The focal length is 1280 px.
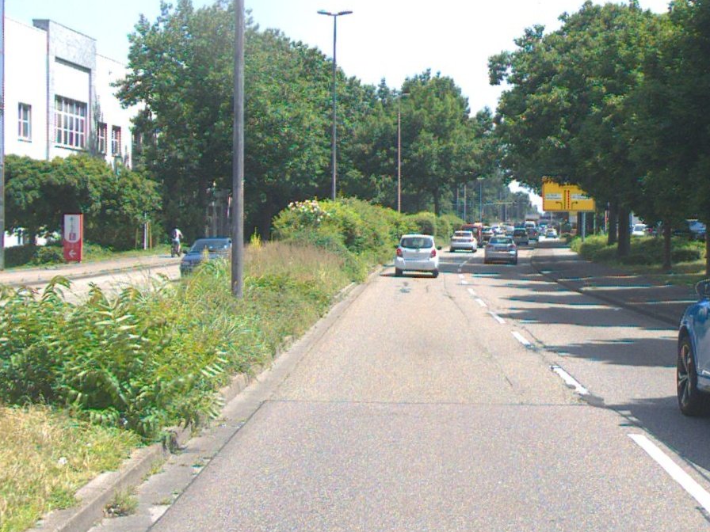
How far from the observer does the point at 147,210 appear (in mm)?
74946

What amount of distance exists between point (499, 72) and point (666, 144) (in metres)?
29.9

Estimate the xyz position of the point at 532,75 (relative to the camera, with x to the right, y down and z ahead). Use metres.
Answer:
(7.96, -8.14, 56.85)

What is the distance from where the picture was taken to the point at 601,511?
744cm

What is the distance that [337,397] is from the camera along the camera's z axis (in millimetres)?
12896

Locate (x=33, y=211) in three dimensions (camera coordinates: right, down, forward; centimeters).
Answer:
(-1575, -258, 6445)

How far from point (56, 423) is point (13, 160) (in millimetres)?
58209

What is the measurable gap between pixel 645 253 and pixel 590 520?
179ft

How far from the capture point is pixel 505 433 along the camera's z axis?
404 inches

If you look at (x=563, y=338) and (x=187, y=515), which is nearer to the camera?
(x=187, y=515)

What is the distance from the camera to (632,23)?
165 feet

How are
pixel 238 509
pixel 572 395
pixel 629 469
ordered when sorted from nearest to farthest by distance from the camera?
pixel 238 509 → pixel 629 469 → pixel 572 395

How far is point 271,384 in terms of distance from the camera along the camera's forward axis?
45.3ft

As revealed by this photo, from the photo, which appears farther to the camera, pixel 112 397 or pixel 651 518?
pixel 112 397

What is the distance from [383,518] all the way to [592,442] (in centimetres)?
318

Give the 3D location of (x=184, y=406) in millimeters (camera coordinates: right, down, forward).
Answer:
(-1202, 950, 9210)

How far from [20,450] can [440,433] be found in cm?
355

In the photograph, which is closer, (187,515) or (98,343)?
(187,515)

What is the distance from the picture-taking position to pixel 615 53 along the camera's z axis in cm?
4947

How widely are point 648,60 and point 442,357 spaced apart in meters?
19.5

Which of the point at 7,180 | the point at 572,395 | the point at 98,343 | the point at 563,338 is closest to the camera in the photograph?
the point at 98,343

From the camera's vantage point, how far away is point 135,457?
8.40 metres

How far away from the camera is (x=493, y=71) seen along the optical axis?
5835 cm
